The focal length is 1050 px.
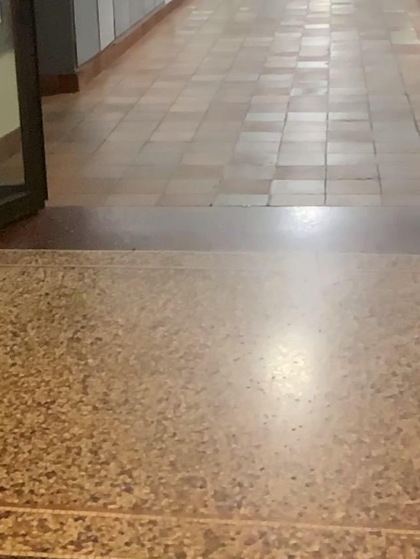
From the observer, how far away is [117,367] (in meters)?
3.25

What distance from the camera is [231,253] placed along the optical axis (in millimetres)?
4101

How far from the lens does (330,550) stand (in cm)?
240

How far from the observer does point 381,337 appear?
338 cm

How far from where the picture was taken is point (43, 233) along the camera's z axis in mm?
4355

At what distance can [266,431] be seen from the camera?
9.44ft

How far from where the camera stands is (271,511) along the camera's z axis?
254cm

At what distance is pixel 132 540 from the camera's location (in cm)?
245
